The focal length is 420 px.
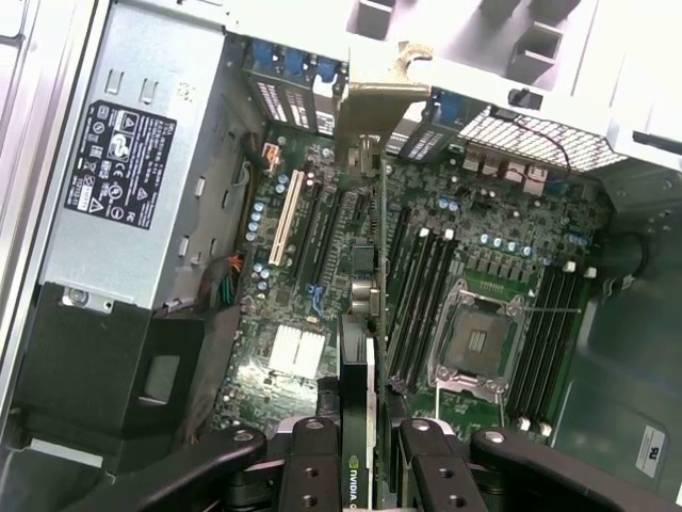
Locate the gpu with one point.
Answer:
(363, 353)

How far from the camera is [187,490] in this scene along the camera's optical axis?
0.272ft

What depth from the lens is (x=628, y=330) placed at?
0.33m

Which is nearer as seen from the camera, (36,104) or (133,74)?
(133,74)

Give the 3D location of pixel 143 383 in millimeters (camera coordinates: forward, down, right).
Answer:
(244, 72, -115)

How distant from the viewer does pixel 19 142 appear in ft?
1.22

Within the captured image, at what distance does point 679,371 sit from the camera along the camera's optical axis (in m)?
0.27

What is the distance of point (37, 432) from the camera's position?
0.24m

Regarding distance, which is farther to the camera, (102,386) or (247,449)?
(102,386)

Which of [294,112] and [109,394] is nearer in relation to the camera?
[109,394]

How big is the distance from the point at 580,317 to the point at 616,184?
0.13 m

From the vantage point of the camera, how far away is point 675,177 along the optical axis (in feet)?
0.86

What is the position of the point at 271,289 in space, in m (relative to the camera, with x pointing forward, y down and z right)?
(0.380, 0.026, -0.062)

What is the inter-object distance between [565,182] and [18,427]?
44.4 centimetres

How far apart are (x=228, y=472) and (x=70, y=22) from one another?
17.82 inches

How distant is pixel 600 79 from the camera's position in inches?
15.89

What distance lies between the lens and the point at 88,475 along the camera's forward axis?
24.7cm

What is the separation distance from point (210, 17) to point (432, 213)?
0.23 m
